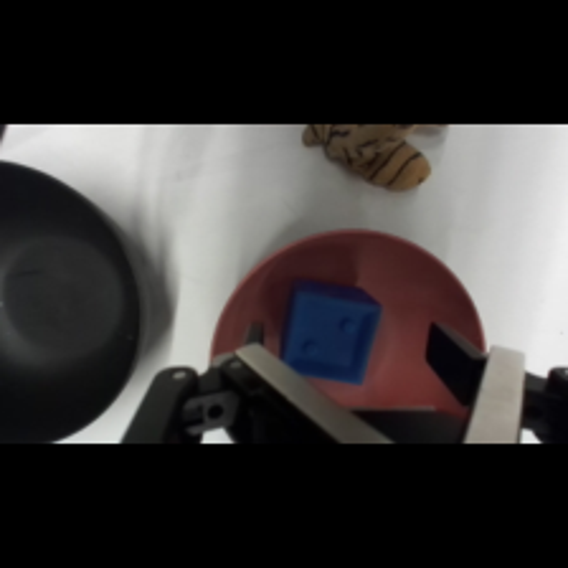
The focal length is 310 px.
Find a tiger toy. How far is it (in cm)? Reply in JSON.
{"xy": [381, 155], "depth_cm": 21.0}
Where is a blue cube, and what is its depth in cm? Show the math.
Position in the image: (330, 333)
Opposite edges: (286, 323), (373, 340)
Size in pixels = √((373 - 286)² + (340 - 323)²) = 89 px
True size ≈ 5.7 cm
Distance from the camera = focal length × true size / size in pixels = 310 × 5.7 / 89 = 19.9 cm
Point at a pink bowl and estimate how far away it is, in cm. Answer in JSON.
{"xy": [414, 290], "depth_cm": 21.7}
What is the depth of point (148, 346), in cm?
24.1
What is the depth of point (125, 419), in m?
0.25
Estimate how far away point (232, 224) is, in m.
0.24
